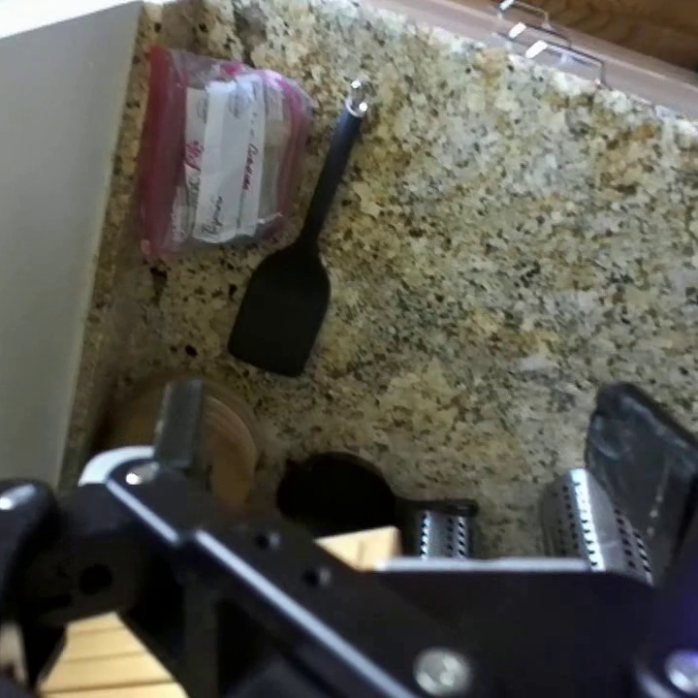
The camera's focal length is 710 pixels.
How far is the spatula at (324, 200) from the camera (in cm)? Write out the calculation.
Real size ≈ 35.2 cm
Opposite edges: (259, 367), (370, 86)
Apparent size = √((370 − 259)² + (367 − 86)²) = 302 px
Depth = focal length × real size ÷ apparent size = 710 × 35.2 ÷ 302 = 82.8 cm
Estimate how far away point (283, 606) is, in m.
0.081
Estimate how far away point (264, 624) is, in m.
0.083
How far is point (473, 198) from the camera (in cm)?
72.8
